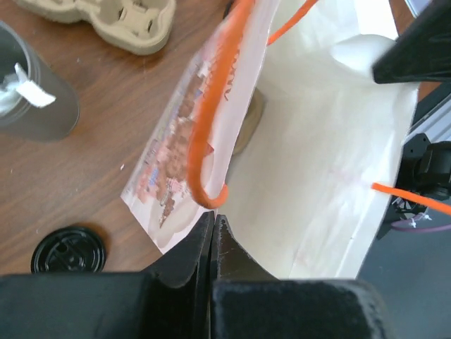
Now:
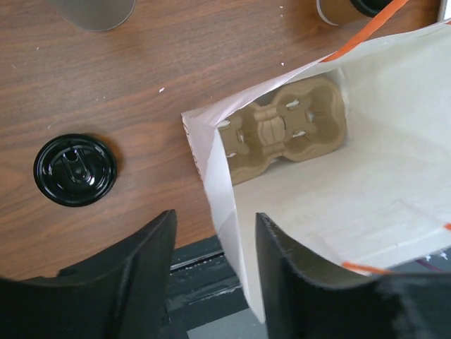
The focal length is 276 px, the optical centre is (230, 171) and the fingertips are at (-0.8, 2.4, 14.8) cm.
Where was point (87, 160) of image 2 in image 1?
[76, 247]
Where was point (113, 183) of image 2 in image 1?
[105, 259]
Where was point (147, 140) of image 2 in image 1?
[123, 212]
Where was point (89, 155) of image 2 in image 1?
[78, 242]
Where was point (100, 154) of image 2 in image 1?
[86, 238]
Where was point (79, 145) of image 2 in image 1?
[66, 237]
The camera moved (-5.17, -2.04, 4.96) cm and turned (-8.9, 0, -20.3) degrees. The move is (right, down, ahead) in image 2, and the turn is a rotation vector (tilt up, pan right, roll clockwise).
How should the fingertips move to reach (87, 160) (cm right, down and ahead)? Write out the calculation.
Match in image 1: (76, 247)
Lens distortion: small
With the camera's turn undone = (76, 247) rotated by (8.9, 0, 20.3) degrees = (69, 147)
Disparity in x = 69 - 87 = -18 px
Pixels from centre = 69 - 230 = -161 px
Depth = (focal length * move right - pixels from centre * move ahead) / disparity = (276 * (-5.17) - (-161) * 4.96) / (-18) = (-1426.92 - (-798.56)) / (-18) = -628.36 / (-18) = 34.9 cm
Right of the camera: about -18.3 cm
Down from the camera: about -1.4 cm
From the fingertips = (right, down, depth) - fingertips = (-18.3, -1.4, 34.9) - (-0.8, 2.4, 14.8) = (-17.5, -3.8, 20.1) cm
Would closing now pinch that exact spot? no
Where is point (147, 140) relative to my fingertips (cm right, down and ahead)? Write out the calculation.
Match in image 1: (123, 212)
Lens distortion: small
With the camera's turn undone = (123, 212) rotated by (8.9, 0, 20.3) degrees = (123, 130)
Disparity in x = 123 - 147 = -24 px
Pixels from centre = 123 - 230 = -107 px
Depth = (focal length * move right - pixels from centre * move ahead) / disparity = (276 * (-5.17) - (-107) * 4.96) / (-24) = (-1426.92 - (-530.72)) / (-24) = -896.2 / (-24) = 37.3 cm
Right of the camera = (x - centre x) * depth / focal length = (147 - 230) * 37.3 / 276 = -11.2 cm
Down from the camera = (y - centre y) * depth / focal length = (140 - 171) * 37.3 / 276 = -4.2 cm
From the fingertips = (right, down, depth) - fingertips = (-11.2, -4.2, 37.3) - (-0.8, 2.4, 14.8) = (-10.4, -6.6, 22.5) cm
Would closing now pinch that exact spot? no
